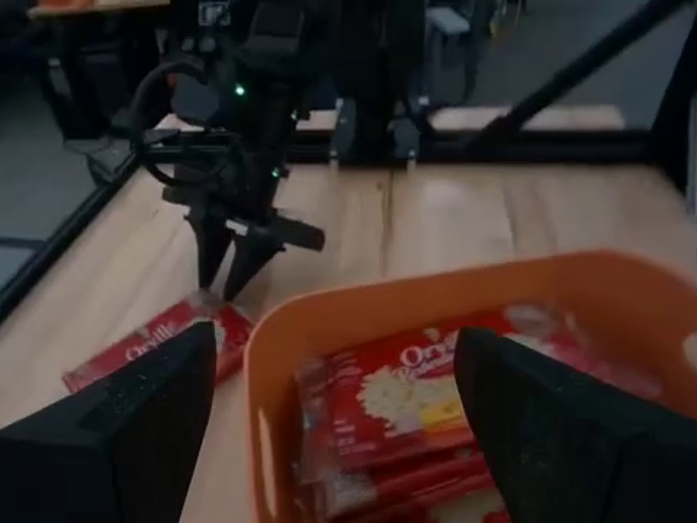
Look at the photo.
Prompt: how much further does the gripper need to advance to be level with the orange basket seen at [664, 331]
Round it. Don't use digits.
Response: seven inches

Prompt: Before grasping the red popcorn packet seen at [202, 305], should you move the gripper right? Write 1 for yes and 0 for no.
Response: 0

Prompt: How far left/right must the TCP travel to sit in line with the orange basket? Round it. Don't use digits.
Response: nine inches to the right

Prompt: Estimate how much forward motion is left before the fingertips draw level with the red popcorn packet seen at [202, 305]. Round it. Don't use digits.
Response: thirteen inches

